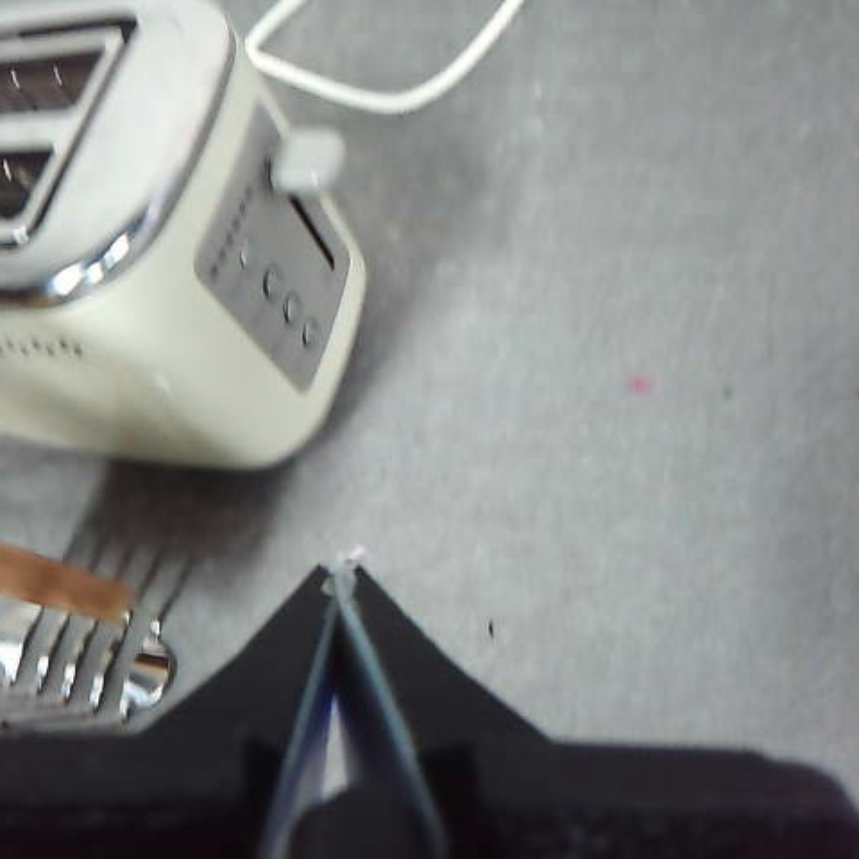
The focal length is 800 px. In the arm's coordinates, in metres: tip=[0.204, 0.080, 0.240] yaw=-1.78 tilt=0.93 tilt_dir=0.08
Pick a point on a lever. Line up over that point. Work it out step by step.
Lever: pixel (308, 161)
Spot straight below the gripper: (543, 758)
Error right in the image: about -0.051 m
Error up in the image: about 0.207 m
Image right, in the arm's axes = (cos(yaw), sin(yaw)) = (cos(-1.78), sin(-1.78)) = (-0.208, -0.978)
Image up, in the arm's axes = (-sin(yaw), cos(yaw)) = (0.978, -0.208)
Move = error right * image right + error up * image up = -0.051 * (-0.208, -0.978) + 0.207 * (0.978, -0.208) = (0.213, 0.007) m
Target = tip + move = (0.204, 0.080) + (0.213, 0.007) = (0.417, 0.087) m
Distance to move = sqrt(0.213^2 + 0.007^2) = 0.213 m
Lined up before the move (within 0.02 m)? 0.213 >= 0.02, so no
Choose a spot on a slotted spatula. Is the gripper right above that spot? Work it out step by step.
Slotted spatula: pixel (76, 654)
Spot straight below the gripper: (543, 758)
Error right in the image: about -0.235 m
Error up in the image: about 0.057 m
Image right, in the arm's axes = (cos(yaw), sin(yaw)) = (cos(-1.78), sin(-1.78)) = (-0.208, -0.978)
Image up, in the arm's axes = (-sin(yaw), cos(yaw)) = (0.978, -0.208)
Move = error right * image right + error up * image up = -0.235 * (-0.208, -0.978) + 0.057 * (0.978, -0.208) = (0.105, 0.218) m
Target = tip + move = (0.204, 0.080) + (0.105, 0.218) = (0.309, 0.298) m
Distance to move = sqrt(0.105^2 + 0.218^2) = 0.242 m
Lined up (within 0.02 m)? 0.242 >= 0.02, so no
